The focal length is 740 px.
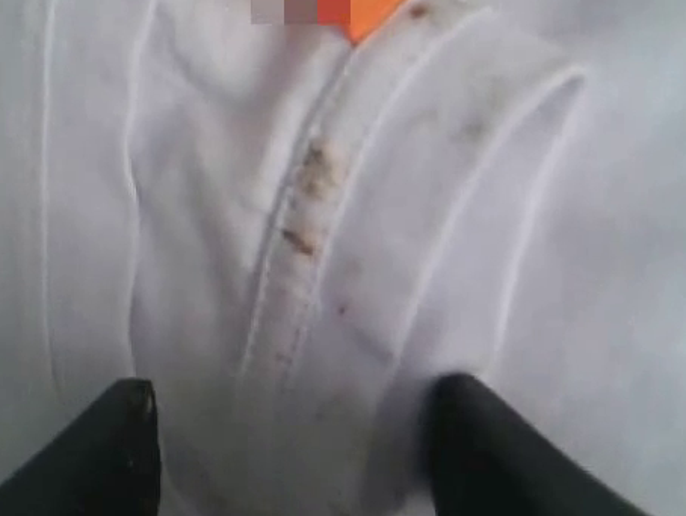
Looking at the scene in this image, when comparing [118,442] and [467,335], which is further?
[467,335]

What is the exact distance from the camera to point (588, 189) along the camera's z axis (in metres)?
0.125

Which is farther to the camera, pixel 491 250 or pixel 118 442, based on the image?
pixel 491 250

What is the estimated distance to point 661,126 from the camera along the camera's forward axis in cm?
12.2

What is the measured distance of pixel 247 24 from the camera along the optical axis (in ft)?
0.456

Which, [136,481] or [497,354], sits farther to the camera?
[497,354]

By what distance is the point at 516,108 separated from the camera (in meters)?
0.111

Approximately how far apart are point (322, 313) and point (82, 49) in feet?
0.259

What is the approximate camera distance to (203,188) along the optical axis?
0.136 metres

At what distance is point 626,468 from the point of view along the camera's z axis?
0.125 m

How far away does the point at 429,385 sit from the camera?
0.375 feet

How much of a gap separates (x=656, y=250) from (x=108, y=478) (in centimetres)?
8.9

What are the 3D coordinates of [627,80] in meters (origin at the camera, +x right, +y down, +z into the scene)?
(0.046, -0.029, 0.124)

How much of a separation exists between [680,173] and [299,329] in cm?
6.6

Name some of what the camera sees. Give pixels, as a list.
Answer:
- ribbed collar [327,273]

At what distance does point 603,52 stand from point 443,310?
5.1cm

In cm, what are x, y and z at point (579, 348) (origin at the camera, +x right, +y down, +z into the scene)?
(3.9, 1.5, 12.6)

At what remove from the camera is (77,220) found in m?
0.152
